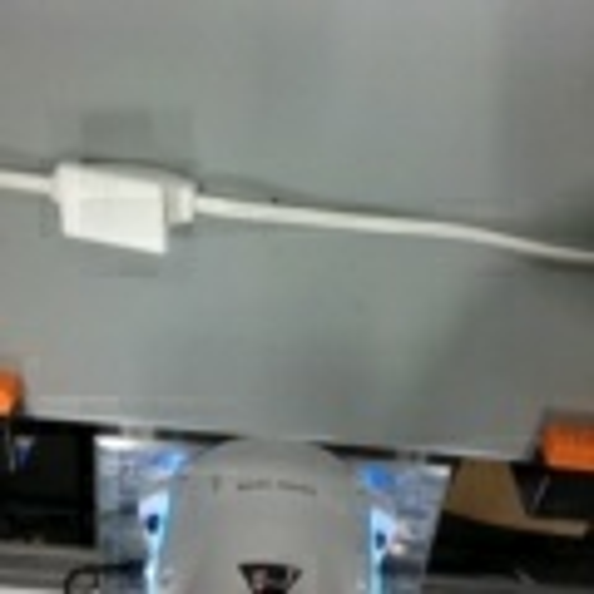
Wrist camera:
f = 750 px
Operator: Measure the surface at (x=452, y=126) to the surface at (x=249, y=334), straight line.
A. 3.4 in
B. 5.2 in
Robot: B
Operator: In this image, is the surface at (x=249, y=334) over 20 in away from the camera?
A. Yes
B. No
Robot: B
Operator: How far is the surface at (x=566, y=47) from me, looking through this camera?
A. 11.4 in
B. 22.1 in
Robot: A
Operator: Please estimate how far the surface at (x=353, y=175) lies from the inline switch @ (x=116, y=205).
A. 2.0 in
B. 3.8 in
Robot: B
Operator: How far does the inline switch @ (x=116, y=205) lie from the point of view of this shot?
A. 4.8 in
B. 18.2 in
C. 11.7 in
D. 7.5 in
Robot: C
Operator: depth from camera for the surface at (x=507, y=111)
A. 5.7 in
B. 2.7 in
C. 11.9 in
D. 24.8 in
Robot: C
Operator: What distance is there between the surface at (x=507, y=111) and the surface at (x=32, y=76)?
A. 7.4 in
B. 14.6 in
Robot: A
